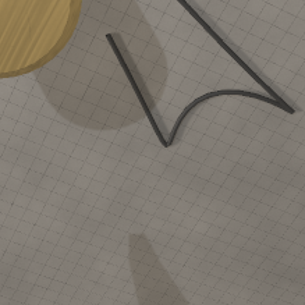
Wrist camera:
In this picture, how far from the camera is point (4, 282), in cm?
approximately 42.7 centimetres
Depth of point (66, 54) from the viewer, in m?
approximately 0.338 metres
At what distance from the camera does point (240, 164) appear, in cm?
approximately 39.0 centimetres
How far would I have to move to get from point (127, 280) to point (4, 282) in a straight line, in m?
approximately 0.089 metres
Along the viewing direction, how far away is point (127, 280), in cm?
approximately 43.6 centimetres
